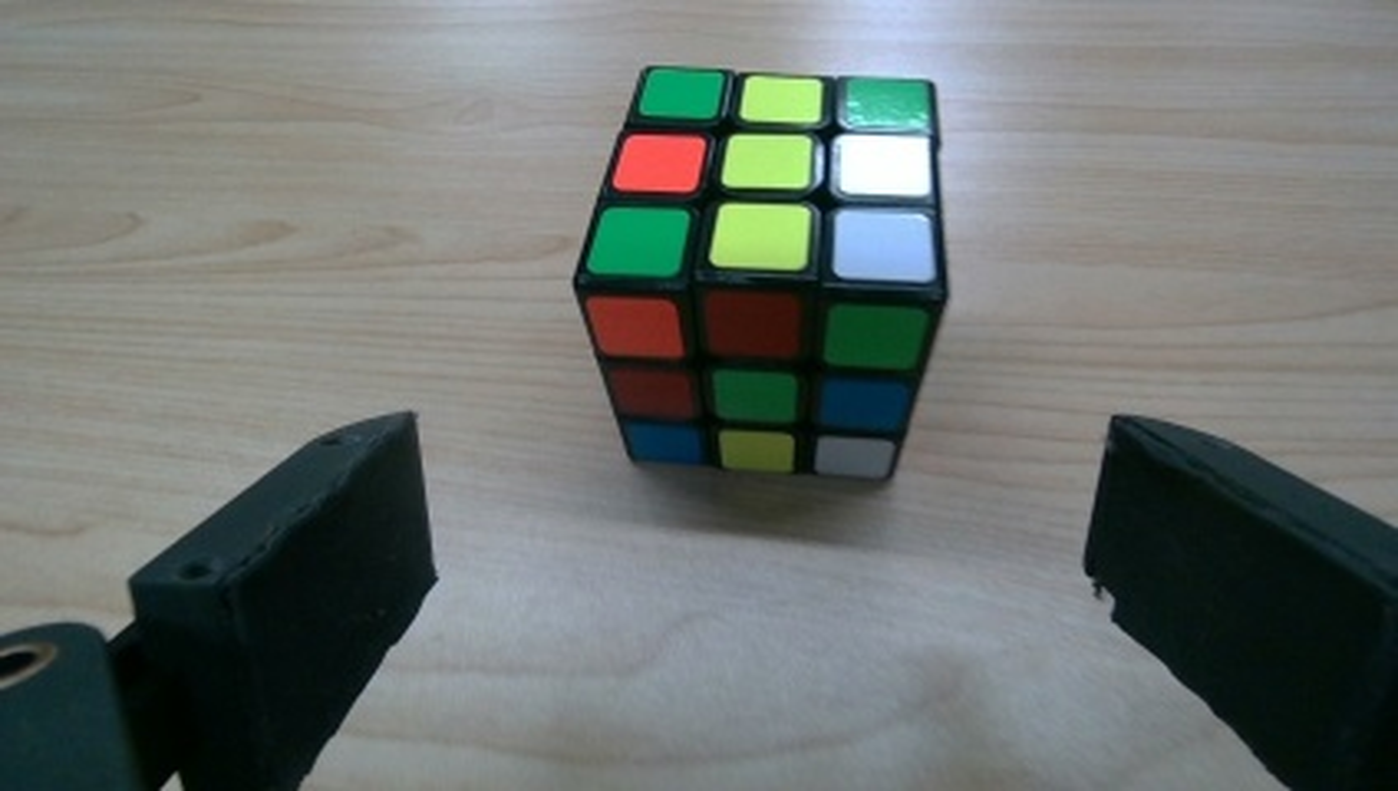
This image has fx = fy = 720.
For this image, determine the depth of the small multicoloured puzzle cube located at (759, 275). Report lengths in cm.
Around 10.9 cm

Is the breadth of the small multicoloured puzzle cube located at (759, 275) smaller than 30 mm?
No

